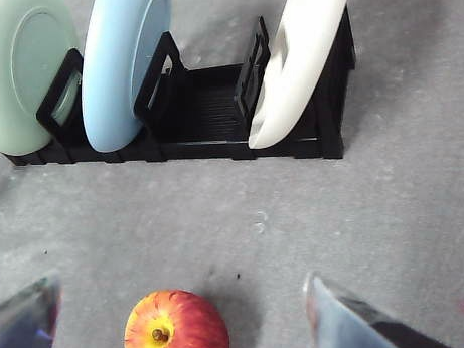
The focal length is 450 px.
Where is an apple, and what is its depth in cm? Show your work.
Position in the image: (175, 337)
Edges: (124, 342), (228, 342)
Size in pixels = 228 − 124 = 104 px
Actual size ≈ 7.2 cm
Distance from the camera = focal length × actual size / size in pixels = 450 × 7.2 / 104 = 31.2 cm
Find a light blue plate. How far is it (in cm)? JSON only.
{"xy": [131, 10], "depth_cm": 34.5}
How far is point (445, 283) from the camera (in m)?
0.304
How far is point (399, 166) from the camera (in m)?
0.361
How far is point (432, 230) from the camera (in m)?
0.325
